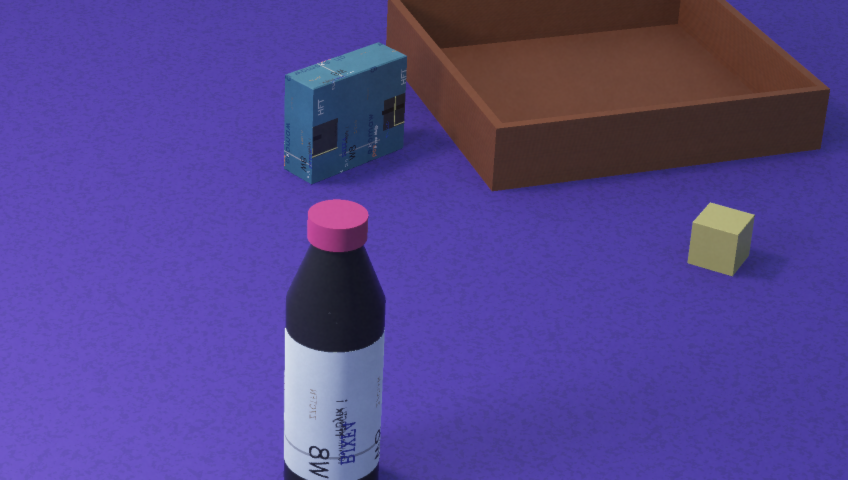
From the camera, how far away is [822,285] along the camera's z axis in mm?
1257

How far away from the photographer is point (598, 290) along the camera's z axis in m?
1.24

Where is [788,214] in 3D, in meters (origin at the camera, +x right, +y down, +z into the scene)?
(0.247, -0.017, 1.337)

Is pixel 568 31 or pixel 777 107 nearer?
pixel 777 107

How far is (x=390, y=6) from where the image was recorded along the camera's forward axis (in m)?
1.51

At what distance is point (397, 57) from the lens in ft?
4.45

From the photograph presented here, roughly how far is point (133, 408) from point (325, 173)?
0.970ft

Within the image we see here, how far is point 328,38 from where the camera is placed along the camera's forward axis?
5.098ft

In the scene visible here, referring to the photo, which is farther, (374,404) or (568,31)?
(568,31)

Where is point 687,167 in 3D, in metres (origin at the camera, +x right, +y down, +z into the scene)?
(0.186, -0.051, 1.390)

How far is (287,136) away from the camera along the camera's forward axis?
1.34 metres

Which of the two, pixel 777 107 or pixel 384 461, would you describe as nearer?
pixel 384 461

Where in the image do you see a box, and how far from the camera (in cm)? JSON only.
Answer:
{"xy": [344, 112], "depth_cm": 133.7}

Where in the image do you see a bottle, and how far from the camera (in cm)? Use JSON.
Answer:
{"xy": [334, 351], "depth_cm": 98.7}

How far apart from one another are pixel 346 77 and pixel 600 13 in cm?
32.3

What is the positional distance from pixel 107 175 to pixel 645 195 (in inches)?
14.48

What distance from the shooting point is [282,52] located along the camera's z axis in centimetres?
152.7

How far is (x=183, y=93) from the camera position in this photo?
1457 mm

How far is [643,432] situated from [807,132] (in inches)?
15.28
